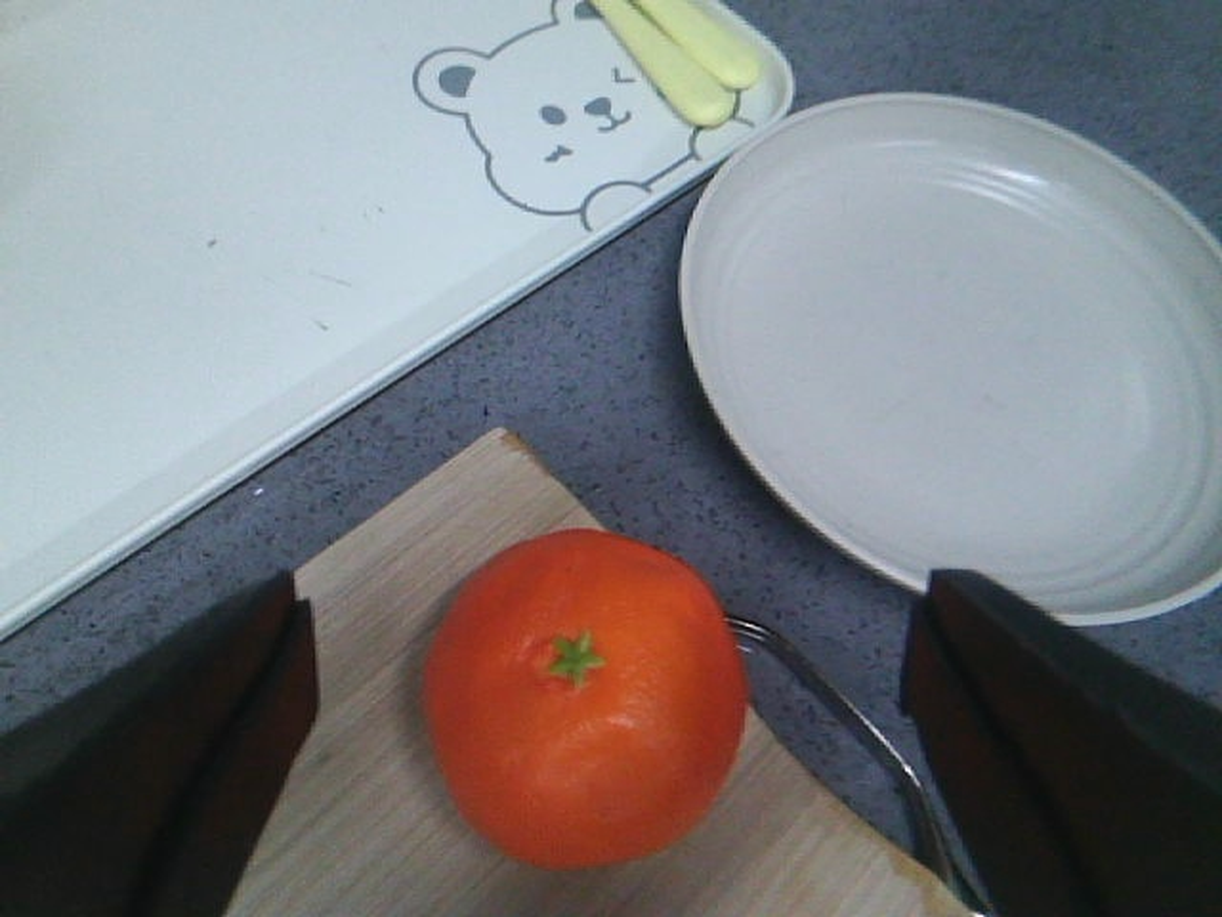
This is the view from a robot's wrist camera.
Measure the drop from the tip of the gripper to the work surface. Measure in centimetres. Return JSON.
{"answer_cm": 13.6}

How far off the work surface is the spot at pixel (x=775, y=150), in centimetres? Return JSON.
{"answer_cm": 1.6}

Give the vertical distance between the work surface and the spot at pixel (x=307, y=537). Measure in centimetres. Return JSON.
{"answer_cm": 0.0}

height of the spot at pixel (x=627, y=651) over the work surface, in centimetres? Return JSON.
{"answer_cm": 6.8}

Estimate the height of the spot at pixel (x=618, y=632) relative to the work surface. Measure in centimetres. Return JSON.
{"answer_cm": 6.8}

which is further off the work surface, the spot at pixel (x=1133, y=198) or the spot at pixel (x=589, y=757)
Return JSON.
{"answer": "spot at pixel (x=589, y=757)"}

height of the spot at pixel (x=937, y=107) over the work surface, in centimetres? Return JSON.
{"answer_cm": 2.5}

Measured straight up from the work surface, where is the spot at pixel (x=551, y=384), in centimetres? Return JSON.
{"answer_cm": 0.0}

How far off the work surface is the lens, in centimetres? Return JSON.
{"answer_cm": 25.4}

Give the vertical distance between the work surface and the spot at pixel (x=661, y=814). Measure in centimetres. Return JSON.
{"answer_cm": 5.7}

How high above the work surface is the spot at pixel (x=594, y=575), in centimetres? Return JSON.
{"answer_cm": 6.5}

